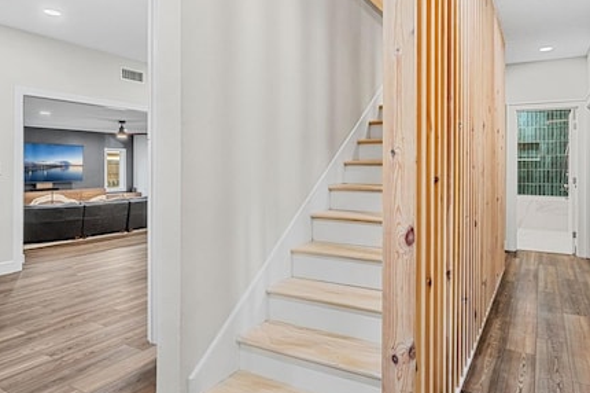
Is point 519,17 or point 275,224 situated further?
point 519,17

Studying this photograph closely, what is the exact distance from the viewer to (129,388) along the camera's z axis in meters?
2.27

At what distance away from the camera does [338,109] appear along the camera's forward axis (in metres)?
3.23

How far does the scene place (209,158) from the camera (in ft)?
6.29

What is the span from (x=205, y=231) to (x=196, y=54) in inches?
31.2

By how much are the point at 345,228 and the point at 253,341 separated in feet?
3.12

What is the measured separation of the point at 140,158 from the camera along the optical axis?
13286mm

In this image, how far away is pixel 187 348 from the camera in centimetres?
185

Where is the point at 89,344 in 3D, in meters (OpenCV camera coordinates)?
(-1.30, 0.94, 2.82)

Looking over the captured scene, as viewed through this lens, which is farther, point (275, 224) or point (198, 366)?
point (275, 224)

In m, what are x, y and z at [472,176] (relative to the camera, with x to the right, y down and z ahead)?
(1.03, -0.12, 2.27)

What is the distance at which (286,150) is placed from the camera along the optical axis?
2.57 metres

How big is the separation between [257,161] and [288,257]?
2.19 feet

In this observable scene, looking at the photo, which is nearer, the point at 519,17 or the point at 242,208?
the point at 242,208

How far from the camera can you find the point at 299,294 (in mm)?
2266

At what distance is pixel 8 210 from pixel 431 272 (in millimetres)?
4811

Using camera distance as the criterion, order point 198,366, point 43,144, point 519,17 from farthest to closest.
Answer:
1. point 43,144
2. point 519,17
3. point 198,366

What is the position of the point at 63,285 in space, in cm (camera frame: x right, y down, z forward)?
(-221, 84, 421)

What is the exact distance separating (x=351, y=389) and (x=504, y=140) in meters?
3.92

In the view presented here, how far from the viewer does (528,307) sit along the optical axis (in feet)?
10.8

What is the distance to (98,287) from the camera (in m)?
4.09

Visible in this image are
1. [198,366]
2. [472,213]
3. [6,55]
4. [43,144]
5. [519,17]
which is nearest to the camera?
[198,366]

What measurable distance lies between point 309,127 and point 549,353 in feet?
6.90
